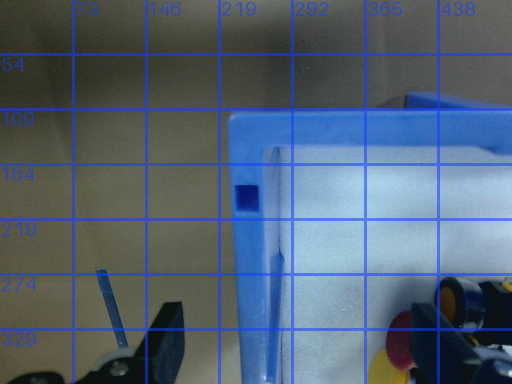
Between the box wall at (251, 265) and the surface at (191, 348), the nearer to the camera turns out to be the box wall at (251, 265).
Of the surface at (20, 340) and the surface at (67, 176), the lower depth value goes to the surface at (67, 176).
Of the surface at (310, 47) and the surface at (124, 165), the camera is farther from the surface at (124, 165).
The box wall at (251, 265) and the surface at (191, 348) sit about 221 millimetres from each other.
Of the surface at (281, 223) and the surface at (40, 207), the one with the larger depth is the surface at (40, 207).
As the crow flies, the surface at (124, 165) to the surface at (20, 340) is 207 millimetres.
